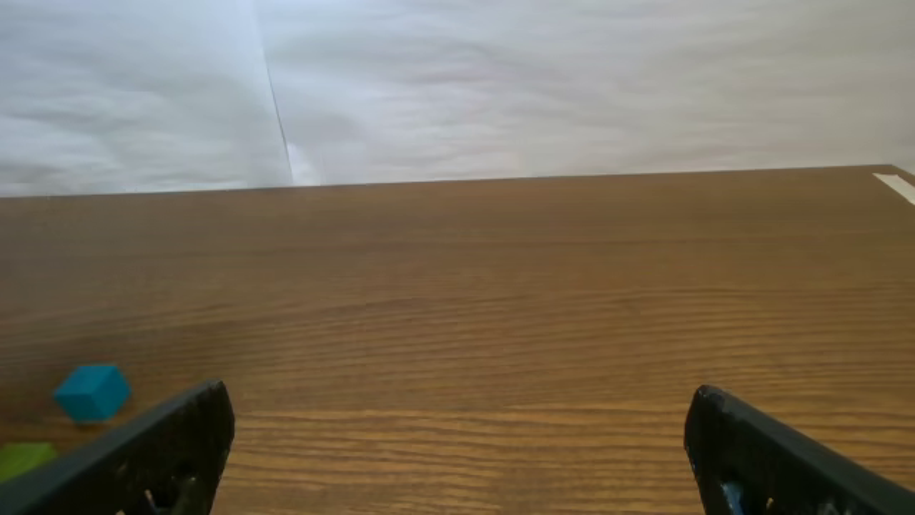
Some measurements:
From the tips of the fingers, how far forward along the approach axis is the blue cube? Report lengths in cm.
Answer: 15.3 centimeters
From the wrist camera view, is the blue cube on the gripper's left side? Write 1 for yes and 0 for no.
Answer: 1
